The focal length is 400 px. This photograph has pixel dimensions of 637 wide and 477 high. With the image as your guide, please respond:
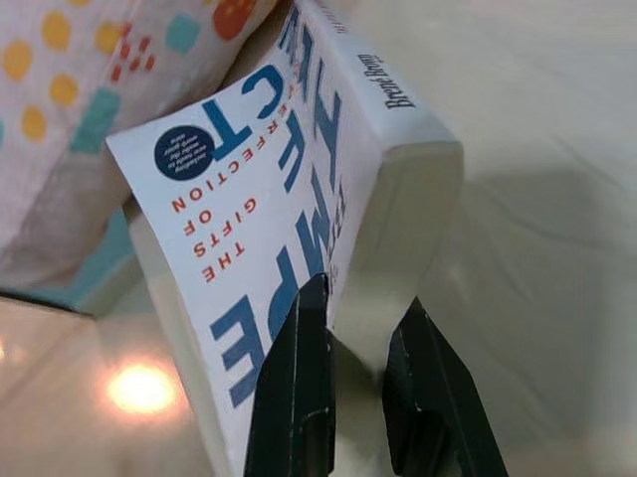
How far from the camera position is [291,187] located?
148 mm

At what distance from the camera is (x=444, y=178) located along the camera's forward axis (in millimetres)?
60

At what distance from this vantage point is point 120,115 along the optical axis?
225 mm

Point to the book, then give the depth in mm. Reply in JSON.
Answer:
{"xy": [289, 190], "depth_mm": 148}

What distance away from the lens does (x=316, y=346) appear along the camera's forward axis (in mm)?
71

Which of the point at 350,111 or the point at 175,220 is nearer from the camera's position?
the point at 350,111

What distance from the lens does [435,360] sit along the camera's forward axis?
0.228 ft

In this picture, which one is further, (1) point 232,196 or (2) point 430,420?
(1) point 232,196

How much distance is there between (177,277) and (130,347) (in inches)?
30.62

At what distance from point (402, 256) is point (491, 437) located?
31mm

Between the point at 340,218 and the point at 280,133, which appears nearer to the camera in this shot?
the point at 340,218

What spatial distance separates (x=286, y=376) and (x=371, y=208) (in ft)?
0.104

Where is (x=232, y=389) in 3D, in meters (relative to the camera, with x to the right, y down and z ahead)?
(-0.027, 0.050, 0.130)

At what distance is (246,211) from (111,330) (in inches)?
33.14

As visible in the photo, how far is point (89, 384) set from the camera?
842 millimetres

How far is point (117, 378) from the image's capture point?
820mm

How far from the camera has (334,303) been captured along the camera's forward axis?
0.235 feet

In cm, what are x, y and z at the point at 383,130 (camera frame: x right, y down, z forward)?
(1.0, -1.6, 6.1)
